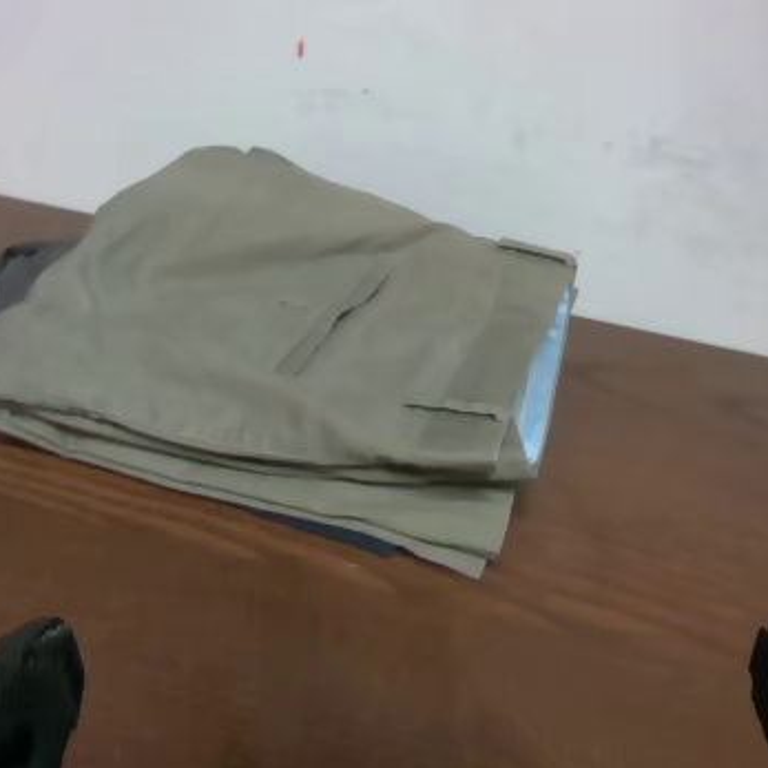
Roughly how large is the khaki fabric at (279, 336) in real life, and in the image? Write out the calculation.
Real size ≈ 26.3 cm
Opposite edges: (49, 269), (516, 406)
Size in the image = √((516 - 49)² + (406 - 269)²) = 487 px
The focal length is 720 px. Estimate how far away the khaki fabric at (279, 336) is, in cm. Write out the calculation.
Distance = focal length · real size / size in the image = 720 · 26.3 / 487 = 38.9 cm
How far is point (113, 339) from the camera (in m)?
0.361
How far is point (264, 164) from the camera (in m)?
0.473
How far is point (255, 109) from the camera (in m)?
0.556
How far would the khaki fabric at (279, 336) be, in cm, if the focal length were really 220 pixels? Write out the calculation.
Distance = focal length · real size / size in the image = 220 · 26.3 / 487 = 11.9 cm
